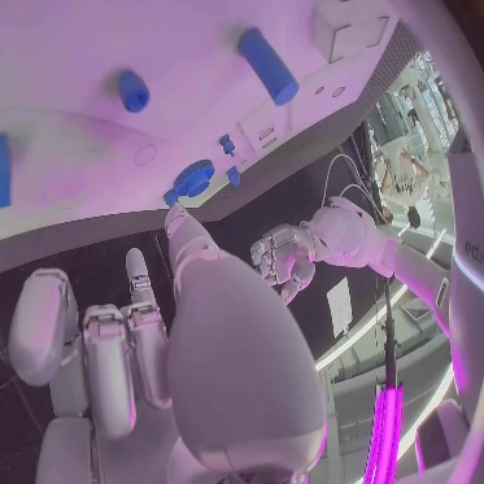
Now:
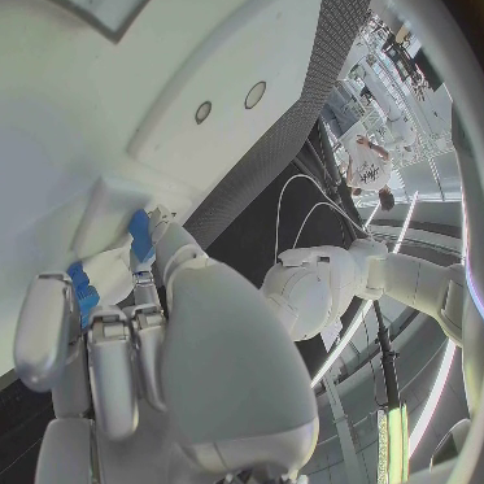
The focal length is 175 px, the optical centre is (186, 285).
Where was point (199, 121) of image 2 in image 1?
[314, 93]
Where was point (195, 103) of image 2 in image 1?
[318, 85]
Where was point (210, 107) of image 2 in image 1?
[321, 90]
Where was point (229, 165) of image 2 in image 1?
[306, 125]
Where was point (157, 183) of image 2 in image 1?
[283, 114]
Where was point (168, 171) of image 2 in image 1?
[291, 110]
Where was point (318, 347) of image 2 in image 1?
[327, 329]
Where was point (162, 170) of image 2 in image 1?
[291, 108]
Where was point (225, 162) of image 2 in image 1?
[306, 122]
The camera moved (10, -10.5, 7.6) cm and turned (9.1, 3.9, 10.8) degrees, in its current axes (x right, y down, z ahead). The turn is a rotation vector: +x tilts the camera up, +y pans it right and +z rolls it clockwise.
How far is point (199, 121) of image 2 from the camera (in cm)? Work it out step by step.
In image 1: (314, 93)
Lens distortion: too large to triangulate
Depth by eye ~ 8.8 cm
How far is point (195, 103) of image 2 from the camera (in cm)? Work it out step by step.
In image 1: (318, 85)
Lens distortion: too large to triangulate
Depth by eye ~ 7.4 cm
